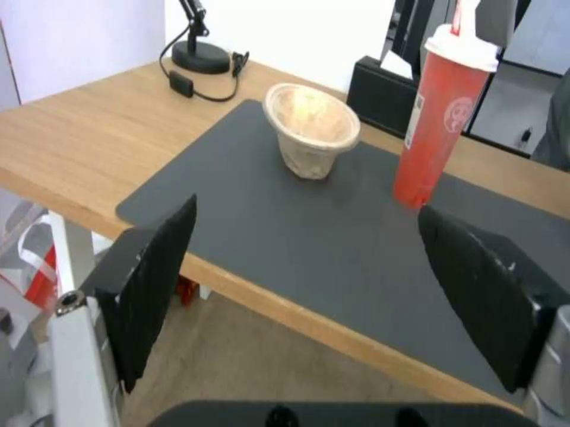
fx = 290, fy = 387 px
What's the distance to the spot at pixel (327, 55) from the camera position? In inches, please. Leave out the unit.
32.6

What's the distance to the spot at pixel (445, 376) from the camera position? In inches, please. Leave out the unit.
9.9

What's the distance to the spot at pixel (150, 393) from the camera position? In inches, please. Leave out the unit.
39.7

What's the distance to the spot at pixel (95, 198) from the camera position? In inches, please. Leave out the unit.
12.7

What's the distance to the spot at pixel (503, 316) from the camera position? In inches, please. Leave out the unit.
3.3

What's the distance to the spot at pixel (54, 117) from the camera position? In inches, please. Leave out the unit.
16.5

